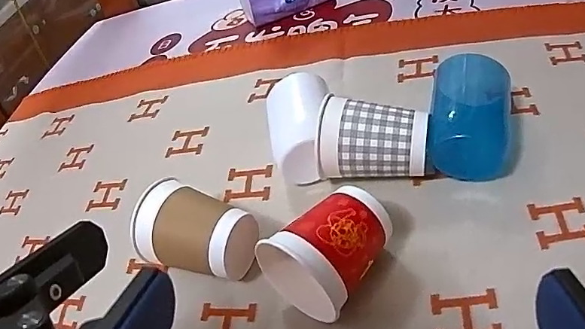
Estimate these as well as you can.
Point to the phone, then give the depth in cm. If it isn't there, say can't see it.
can't see it
Give the pixel coordinates of the red cup. If it isn't there, say can't see it.
(x=327, y=251)
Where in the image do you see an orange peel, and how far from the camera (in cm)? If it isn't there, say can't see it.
can't see it
Find a white cup. Give the pixel, then the depth in cm. If it isn't there, say can't see it.
(x=294, y=123), 38.4 centimetres
Can I get the width of the blue plastic cup? If it isn't there, say can't see it.
6.7 centimetres
Locate the grey checked cup and estimate the distance from the camera (cm). If it isn't there, say can't see it.
(x=376, y=139), 35.6 centimetres
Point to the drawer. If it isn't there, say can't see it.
can't see it
